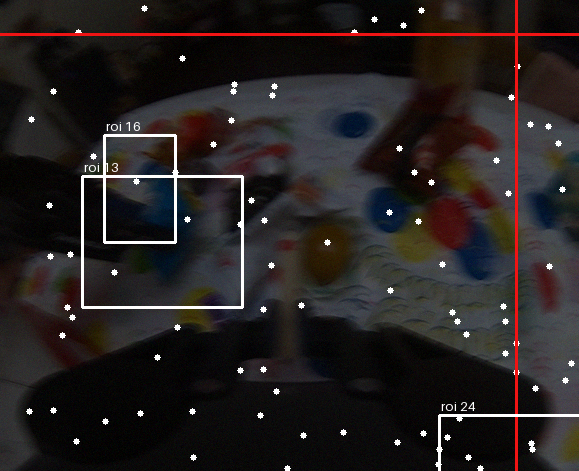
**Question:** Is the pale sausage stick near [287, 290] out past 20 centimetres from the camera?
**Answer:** no

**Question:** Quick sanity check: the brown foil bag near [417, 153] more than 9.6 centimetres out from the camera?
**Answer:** yes

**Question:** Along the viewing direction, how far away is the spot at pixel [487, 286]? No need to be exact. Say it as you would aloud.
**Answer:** seventeen centimetres

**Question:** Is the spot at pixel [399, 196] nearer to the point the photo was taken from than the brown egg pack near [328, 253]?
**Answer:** no

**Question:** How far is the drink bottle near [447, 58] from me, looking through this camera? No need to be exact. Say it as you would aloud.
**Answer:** seventeen centimetres

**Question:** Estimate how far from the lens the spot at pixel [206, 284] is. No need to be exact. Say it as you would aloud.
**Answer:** twenty-three centimetres

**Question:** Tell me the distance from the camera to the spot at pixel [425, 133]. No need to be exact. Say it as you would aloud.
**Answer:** twenty centimetres

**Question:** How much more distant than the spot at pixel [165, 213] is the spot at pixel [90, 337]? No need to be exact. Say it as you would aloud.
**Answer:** four centimetres

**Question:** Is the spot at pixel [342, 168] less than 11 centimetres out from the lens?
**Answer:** no

